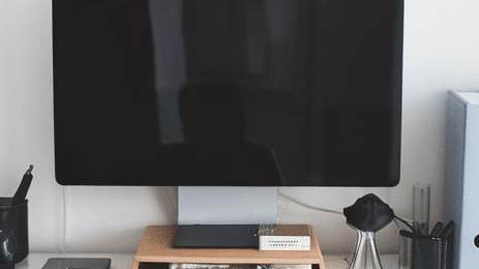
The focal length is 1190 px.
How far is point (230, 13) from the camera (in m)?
1.97
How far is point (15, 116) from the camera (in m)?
2.14
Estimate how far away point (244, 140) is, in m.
2.01
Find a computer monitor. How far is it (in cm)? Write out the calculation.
Location: (229, 81)
Edges: (55, 81), (399, 81)
Size in pixels = 399 - 55 = 344 px
Real size ~ 57.6 cm
Distance = focal length * real size / size in pixels = 1190 * 57.6 / 344 = 199.3 cm
